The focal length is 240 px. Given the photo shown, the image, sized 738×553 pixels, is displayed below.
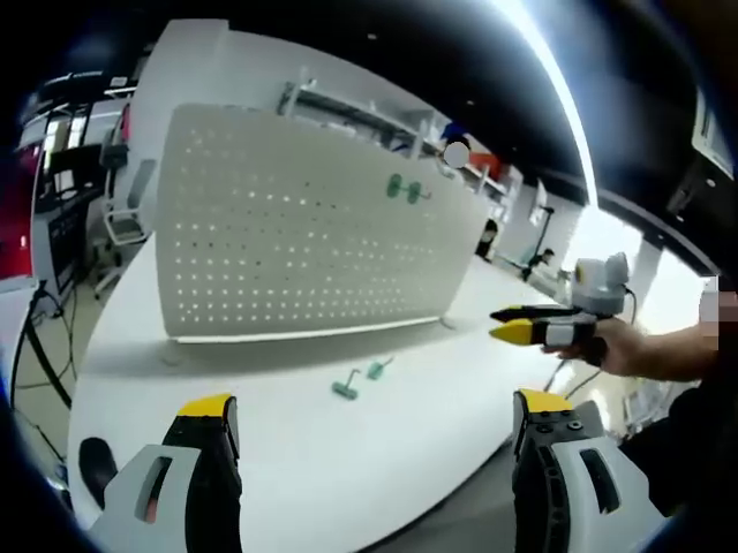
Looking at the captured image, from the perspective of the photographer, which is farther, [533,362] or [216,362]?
[533,362]

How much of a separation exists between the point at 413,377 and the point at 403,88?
11.753 ft

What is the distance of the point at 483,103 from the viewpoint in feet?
7.952

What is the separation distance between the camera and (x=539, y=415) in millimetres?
73

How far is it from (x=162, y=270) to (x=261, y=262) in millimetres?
164

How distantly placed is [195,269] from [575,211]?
606.7 centimetres

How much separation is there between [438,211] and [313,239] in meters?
0.278

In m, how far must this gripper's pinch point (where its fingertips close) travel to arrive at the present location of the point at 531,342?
0.207

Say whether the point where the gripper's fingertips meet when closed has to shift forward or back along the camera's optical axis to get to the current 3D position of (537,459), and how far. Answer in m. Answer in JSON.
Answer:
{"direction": "back", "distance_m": 0.075}

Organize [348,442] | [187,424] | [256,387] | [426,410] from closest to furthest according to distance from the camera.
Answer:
[187,424] < [348,442] < [256,387] < [426,410]

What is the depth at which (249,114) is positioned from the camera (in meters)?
0.234

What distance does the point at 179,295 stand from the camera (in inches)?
11.44

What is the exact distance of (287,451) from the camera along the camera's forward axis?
242 mm

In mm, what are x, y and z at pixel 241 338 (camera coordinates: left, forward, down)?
(240, 394, 103)

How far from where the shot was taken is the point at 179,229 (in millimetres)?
253

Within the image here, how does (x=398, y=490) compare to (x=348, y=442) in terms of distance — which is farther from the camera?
(x=348, y=442)

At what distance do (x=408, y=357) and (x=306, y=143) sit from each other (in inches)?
17.64

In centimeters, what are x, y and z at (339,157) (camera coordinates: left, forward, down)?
(5.1, 33.4, -18.8)

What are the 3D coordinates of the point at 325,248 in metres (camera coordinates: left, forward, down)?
(0.079, 0.400, -0.056)

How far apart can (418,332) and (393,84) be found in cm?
334.5

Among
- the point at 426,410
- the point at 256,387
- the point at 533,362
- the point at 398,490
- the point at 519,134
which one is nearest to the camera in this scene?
the point at 398,490

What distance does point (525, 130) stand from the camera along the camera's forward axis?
8.757 feet

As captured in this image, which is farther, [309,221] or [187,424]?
[309,221]

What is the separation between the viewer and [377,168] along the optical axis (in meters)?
0.376

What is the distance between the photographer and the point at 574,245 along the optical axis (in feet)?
12.621

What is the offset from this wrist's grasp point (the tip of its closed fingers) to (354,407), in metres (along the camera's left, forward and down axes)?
(0.026, 0.222, 0.145)

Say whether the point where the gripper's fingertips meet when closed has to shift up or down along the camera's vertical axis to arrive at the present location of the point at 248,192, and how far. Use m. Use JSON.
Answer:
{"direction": "up", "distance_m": 0.172}
